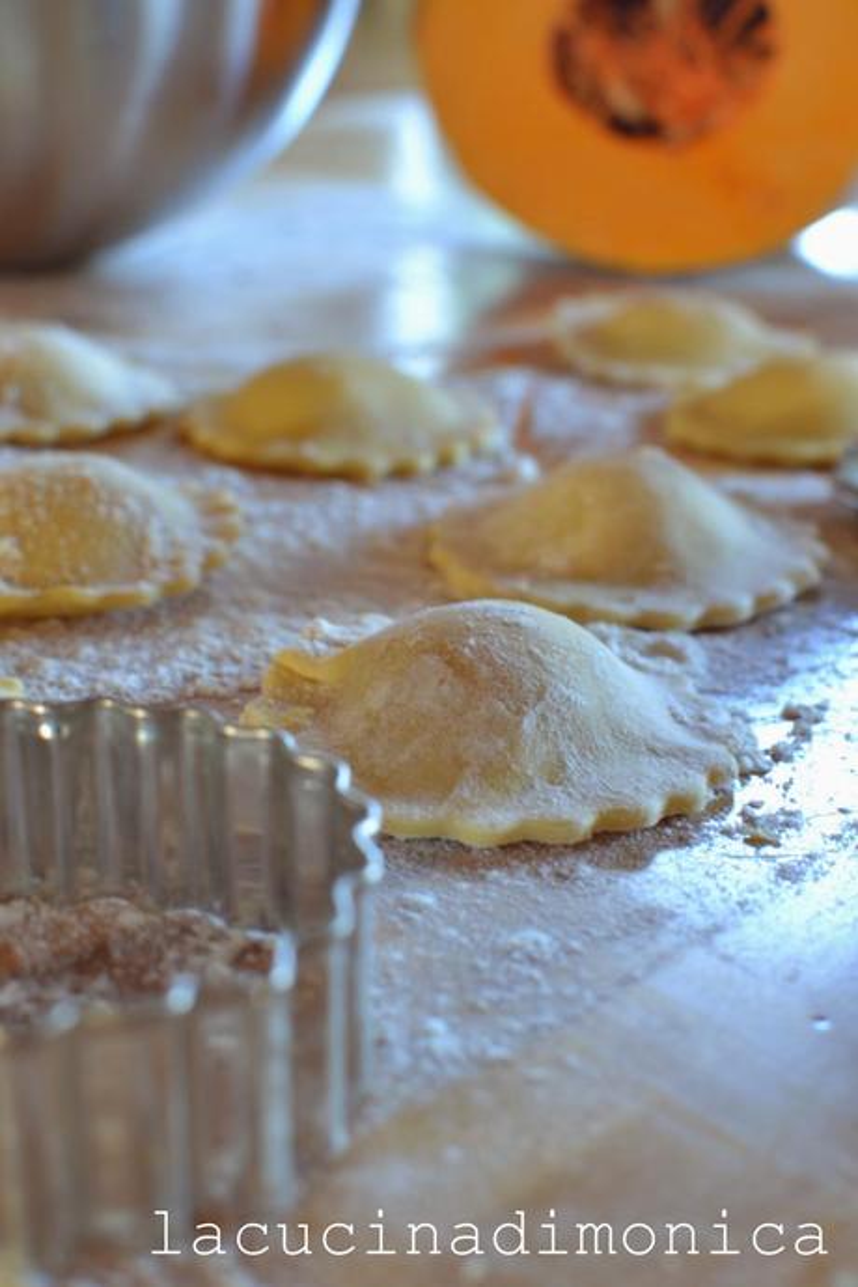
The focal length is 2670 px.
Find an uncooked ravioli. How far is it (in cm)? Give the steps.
Pixel: (500, 728)
Edge pixels: (265, 691), (735, 765)
Span in pixels = √((735 − 265)² + (765 − 691)²) = 476 px
True span ≈ 6.2 cm
Depth = focal length × true span / span in pixels = 2670 × 6.2 / 476 = 34.8 cm
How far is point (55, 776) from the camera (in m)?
0.326
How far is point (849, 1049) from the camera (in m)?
0.300
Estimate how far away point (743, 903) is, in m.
0.326
